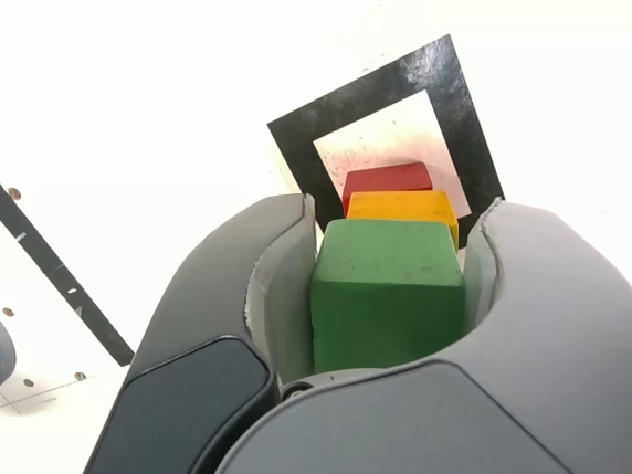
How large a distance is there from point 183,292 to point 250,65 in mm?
163

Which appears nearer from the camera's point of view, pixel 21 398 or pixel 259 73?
pixel 259 73

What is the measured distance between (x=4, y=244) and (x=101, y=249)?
0.231 feet

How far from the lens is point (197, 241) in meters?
0.264

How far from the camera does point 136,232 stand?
26.7 cm

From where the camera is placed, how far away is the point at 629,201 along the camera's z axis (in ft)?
0.720

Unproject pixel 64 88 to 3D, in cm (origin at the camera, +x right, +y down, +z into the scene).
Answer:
(-13.7, -8.1, 23.3)

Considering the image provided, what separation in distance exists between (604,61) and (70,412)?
0.433 m

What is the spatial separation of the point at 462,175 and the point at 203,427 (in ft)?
0.647

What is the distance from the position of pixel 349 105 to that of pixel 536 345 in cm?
17.6

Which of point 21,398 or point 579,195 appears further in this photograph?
point 21,398

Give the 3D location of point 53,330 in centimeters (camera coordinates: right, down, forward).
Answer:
(-19.3, 6.9, 31.4)

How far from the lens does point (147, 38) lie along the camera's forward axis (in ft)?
0.708

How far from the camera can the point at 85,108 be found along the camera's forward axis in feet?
0.775

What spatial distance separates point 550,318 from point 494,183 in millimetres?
173

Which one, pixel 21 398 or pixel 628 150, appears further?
pixel 21 398

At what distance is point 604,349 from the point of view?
0.199 feet

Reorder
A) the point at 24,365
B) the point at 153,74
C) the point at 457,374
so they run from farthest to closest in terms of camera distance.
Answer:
the point at 24,365
the point at 153,74
the point at 457,374

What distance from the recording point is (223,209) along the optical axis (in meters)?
0.252

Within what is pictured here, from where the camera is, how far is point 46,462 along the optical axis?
0.387m

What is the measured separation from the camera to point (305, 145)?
22.9 centimetres

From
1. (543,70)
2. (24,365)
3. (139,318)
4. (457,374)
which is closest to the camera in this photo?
(457,374)

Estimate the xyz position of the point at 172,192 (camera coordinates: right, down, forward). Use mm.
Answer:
(-84, -26, 251)
